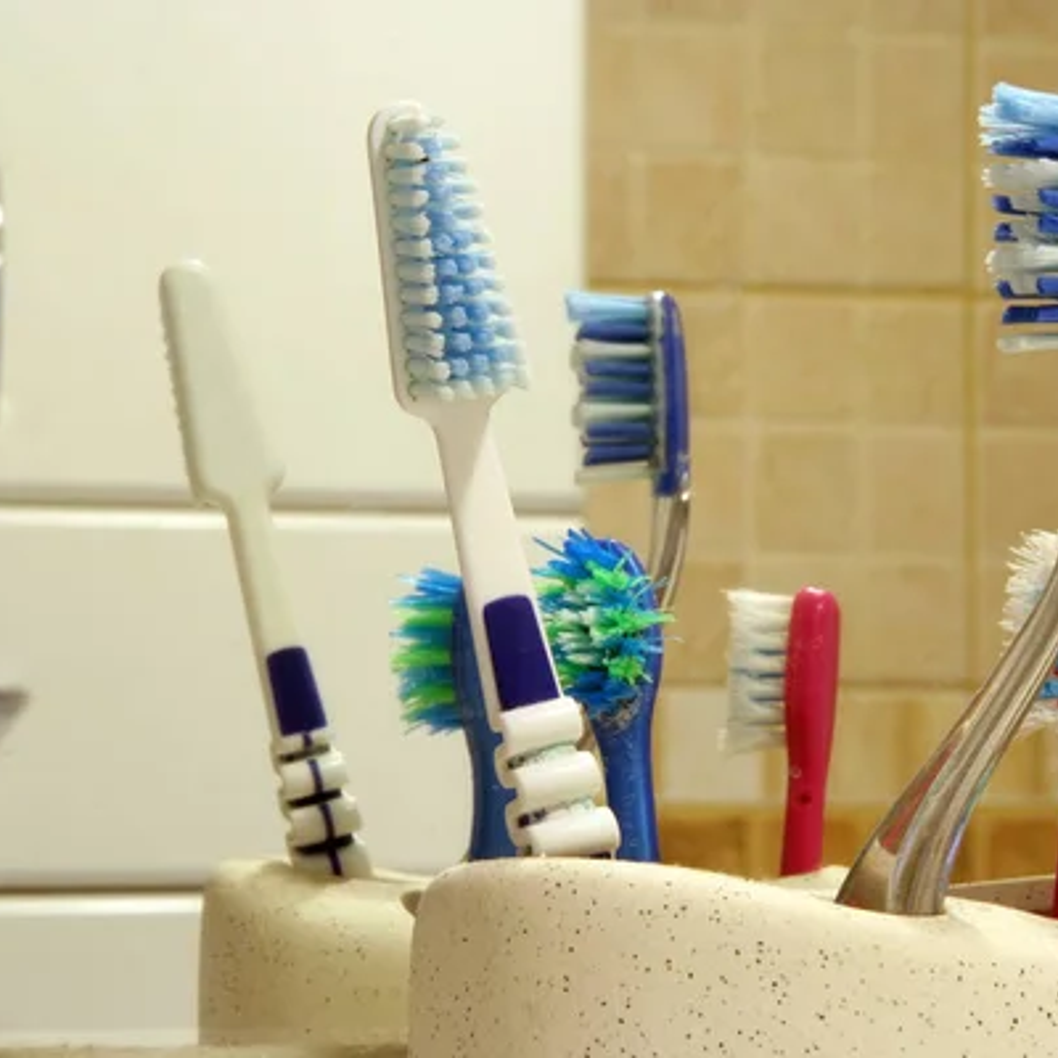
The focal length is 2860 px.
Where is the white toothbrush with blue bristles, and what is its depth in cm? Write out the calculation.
Location: (485, 527)
Opposite edges: (400, 104), (569, 855)
Apparent span = √((569 - 400)² + (855 - 104)²) = 770 px
Physical span ≈ 9.4 cm
Distance from the camera = focal length × physical span / apparent span = 2860 × 9.4 / 770 = 34.9 cm
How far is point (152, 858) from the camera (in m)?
0.451
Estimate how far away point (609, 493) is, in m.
0.460
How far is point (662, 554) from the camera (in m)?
0.460
